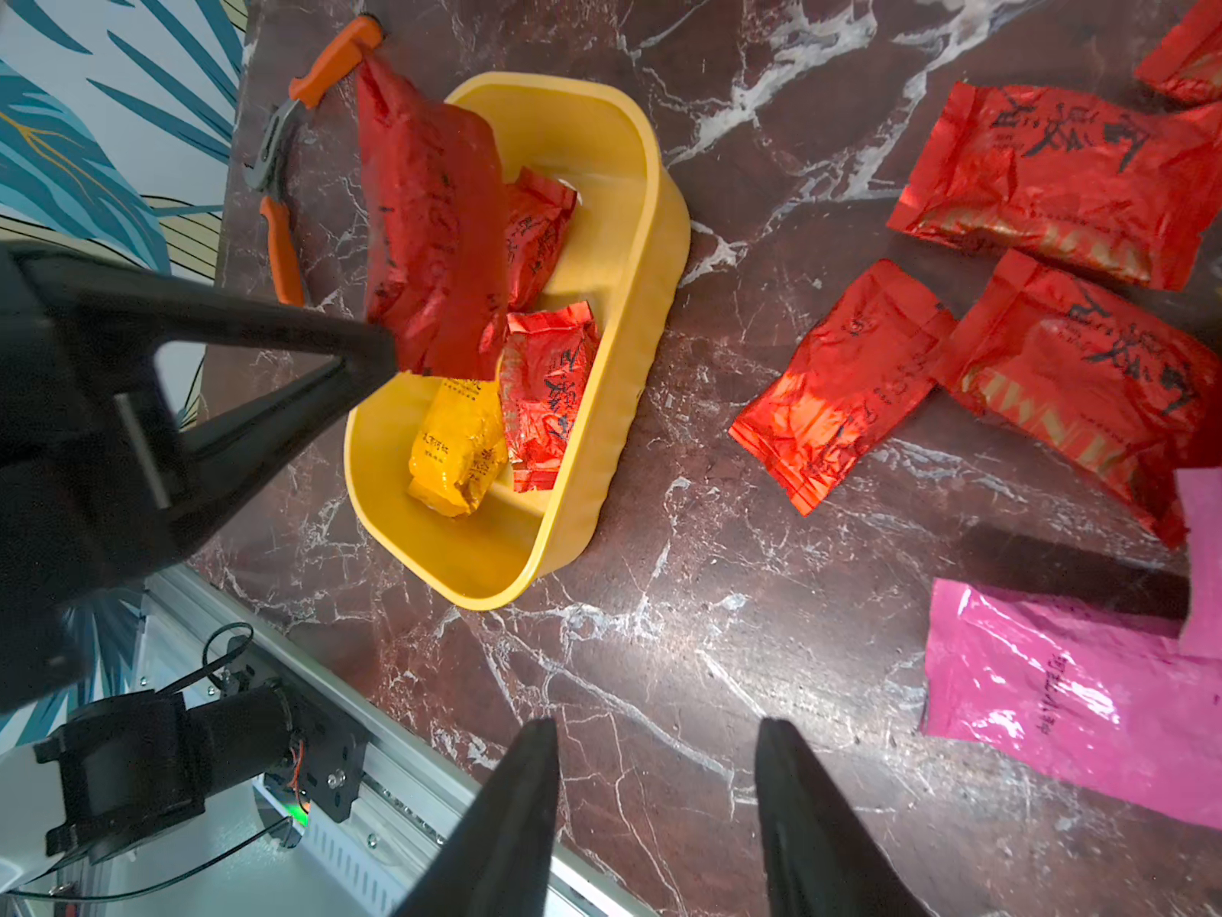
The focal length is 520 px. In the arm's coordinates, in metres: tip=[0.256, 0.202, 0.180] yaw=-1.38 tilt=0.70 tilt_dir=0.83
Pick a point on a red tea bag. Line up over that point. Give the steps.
Red tea bag: at (1112, 387)
Spot straight below the gripper: (817, 594)
Gap right in the image ≈ 0.104 m
Gap up in the image ≈ 0.080 m
Image right, in the arm's axes = (cos(yaw), sin(yaw)) = (cos(-1.38), sin(-1.38)) = (0.190, -0.982)
Image up, in the arm's axes = (-sin(yaw), cos(yaw)) = (0.982, 0.190)
Move = gap right × image right + gap up × image up = 0.104 × (0.190, -0.982) + 0.080 × (0.982, 0.190) = (0.098, -0.087) m
New position = tip + move = (0.256, 0.202) + (0.098, -0.087) = (0.354, 0.115) m
Length of the move = √(0.098² + (-0.087)²) = 0.131 m
Already lined up (within 0.02 m)? 0.131 ≥ 0.02, so no
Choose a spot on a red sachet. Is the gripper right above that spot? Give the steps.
Red sachet: at (1051, 173)
Spot straight below the gripper: (817, 594)
Gap right in the image ≈ 0.088 m
Gap up in the image ≈ 0.150 m
Image right, in the arm's axes = (cos(yaw), sin(yaw)) = (cos(-1.38), sin(-1.38)) = (0.190, -0.982)
Image up, in the arm's axes = (-sin(yaw), cos(yaw)) = (0.982, 0.190)
Move = gap right × image right + gap up × image up = 0.088 × (0.190, -0.982) + 0.150 × (0.982, 0.190) = (0.164, -0.058) m
New position = tip + move = (0.256, 0.202) + (0.164, -0.058) = (0.420, 0.144) m
Length of the move = √(0.164² + (-0.058)²) = 0.174 m
Lined up (within 0.02 m)? 0.174 ≥ 0.02, so no
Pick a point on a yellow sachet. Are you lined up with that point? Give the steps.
Yellow sachet: at (460, 450)
Spot straight below the gripper: (817, 594)
Gap right in the image ≈ -0.192 m
Gap up in the image ≈ 0.066 m
Image right, in the arm's axes = (cos(yaw), sin(yaw)) = (cos(-1.38), sin(-1.38)) = (0.190, -0.982)
Image up, in the arm's axes = (-sin(yaw), cos(yaw)) = (0.982, 0.190)
Move = gap right × image right + gap up × image up = -0.192 × (0.190, -0.982) + 0.066 × (0.982, 0.190) = (0.028, 0.201) m
New position = tip + move = (0.256, 0.202) + (0.028, 0.201) = (0.284, 0.403) m
Length of the move = √(0.028² + 0.201²) = 0.203 m
Lined up (within 0.02 m)? 0.203 ≥ 0.02, so no
